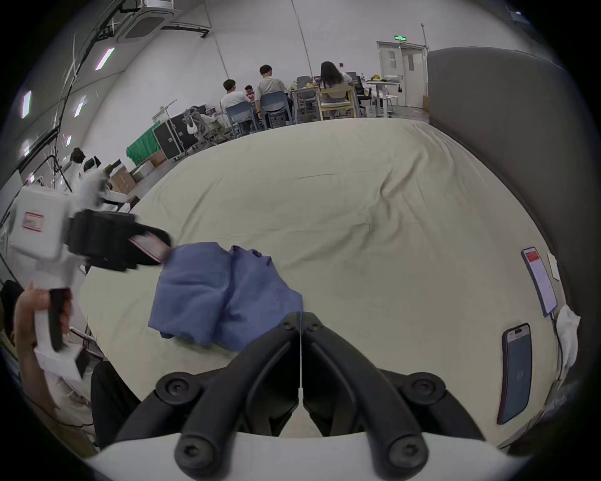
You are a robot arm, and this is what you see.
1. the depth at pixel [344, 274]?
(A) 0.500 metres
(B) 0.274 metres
(B)
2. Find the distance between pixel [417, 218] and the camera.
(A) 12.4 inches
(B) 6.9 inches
(A)
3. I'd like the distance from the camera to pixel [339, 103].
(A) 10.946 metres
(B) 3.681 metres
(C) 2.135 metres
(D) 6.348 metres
(C)
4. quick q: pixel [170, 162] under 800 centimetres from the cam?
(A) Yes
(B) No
(A)
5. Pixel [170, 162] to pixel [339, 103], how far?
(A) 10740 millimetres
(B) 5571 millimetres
(B)
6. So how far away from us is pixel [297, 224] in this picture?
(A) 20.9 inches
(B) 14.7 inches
(B)
